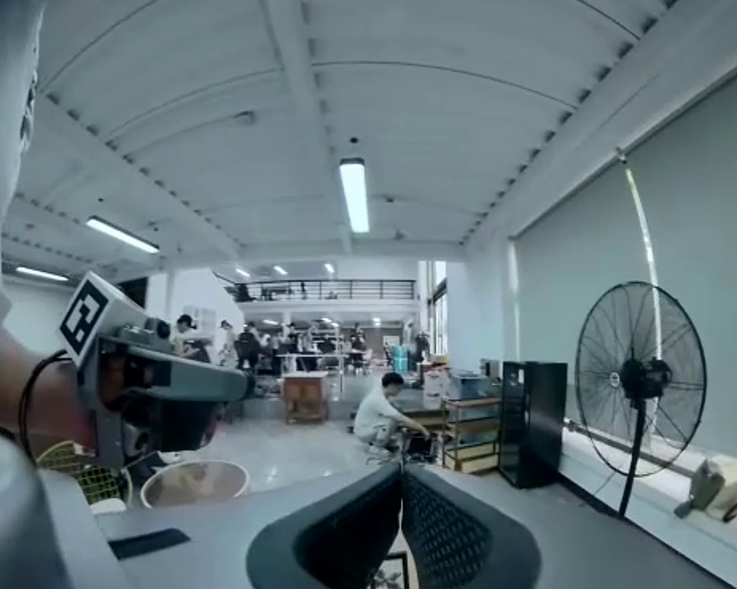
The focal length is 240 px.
**Question:** Please tell me the depth of the spot at 548,293 as seen from the camera. In metres, please.
**Answer:** about 2.10 m

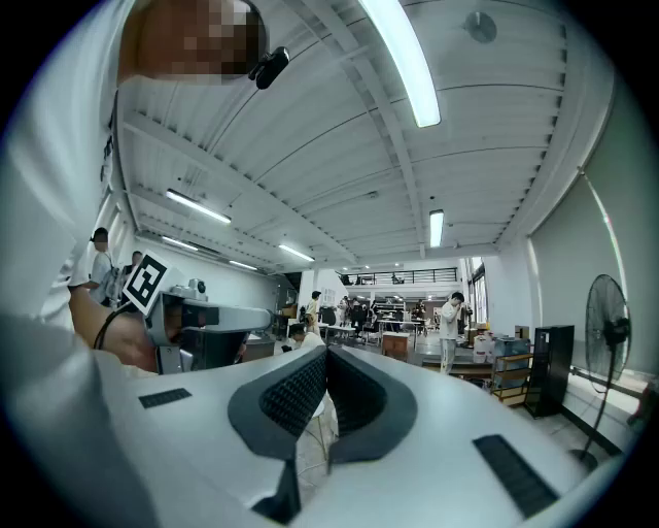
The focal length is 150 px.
**Question:** Please tell me the depth of the spot at 457,299 as seen from the camera. In metres, please.
**Answer:** about 2.29 m

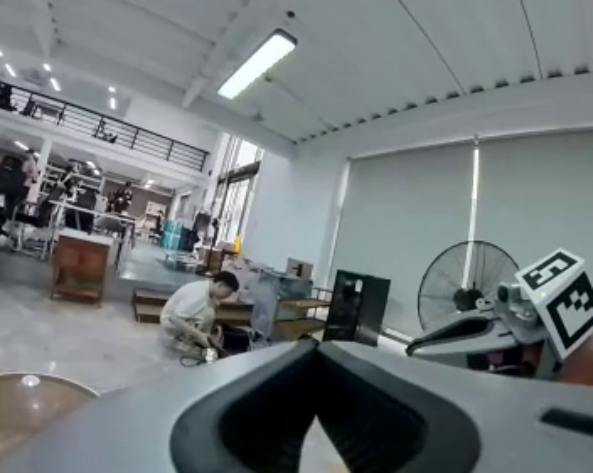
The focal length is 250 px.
**Question:** Please tell me the depth of the spot at 169,347 as seen from the camera. In metres, please.
**Answer:** about 2.25 m

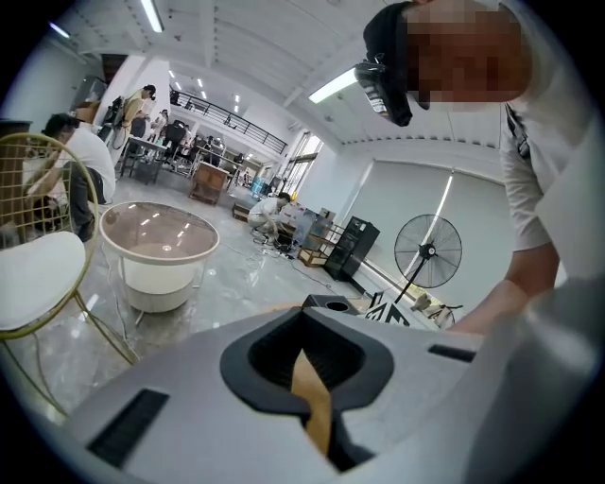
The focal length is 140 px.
**Question:** Please tell me the depth of the spot at 357,198 as seen from the camera. In metres, please.
**Answer:** about 3.17 m

